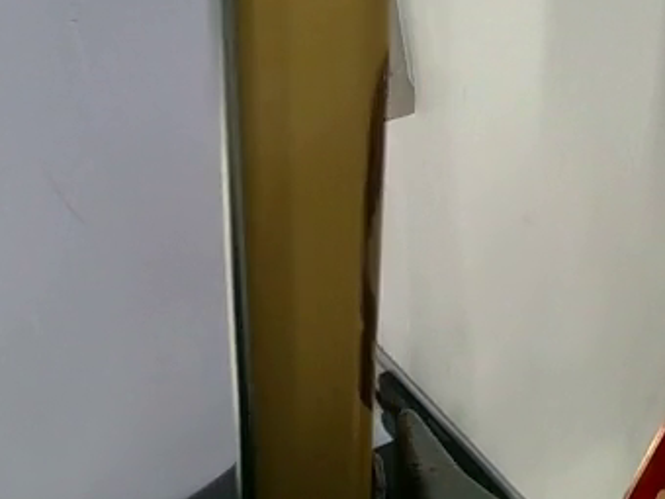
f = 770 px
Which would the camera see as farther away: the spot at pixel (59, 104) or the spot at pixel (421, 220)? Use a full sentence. Depth comparison of the spot at pixel (59, 104) and the spot at pixel (421, 220): the farther is the spot at pixel (59, 104).
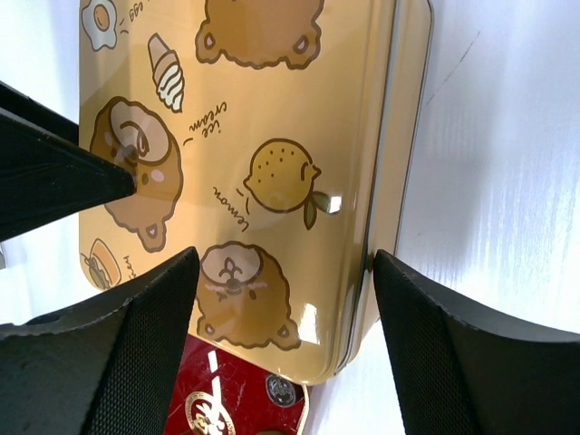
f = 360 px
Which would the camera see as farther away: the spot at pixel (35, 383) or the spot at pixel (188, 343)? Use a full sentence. Depth comparison of the spot at pixel (35, 383) and the spot at pixel (188, 343): the farther is the spot at pixel (188, 343).
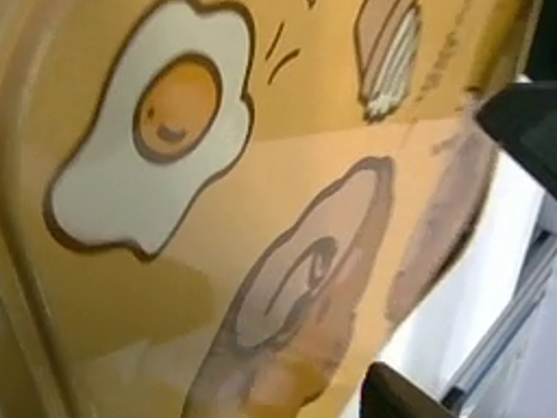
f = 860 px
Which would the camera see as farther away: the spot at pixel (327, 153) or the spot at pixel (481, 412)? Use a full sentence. Depth comparison of the spot at pixel (327, 153) and the spot at pixel (481, 412): the farther is the spot at pixel (481, 412).
